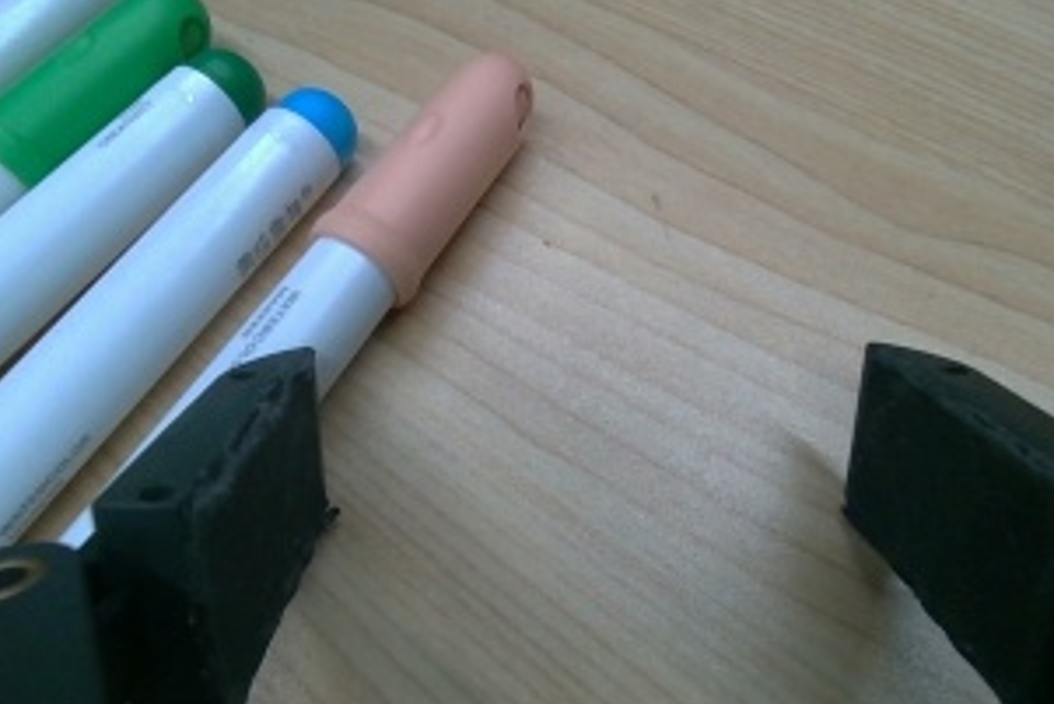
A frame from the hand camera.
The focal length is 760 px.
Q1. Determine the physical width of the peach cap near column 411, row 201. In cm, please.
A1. 1.6 cm

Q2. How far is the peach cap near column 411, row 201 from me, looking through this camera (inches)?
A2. 4.6 in

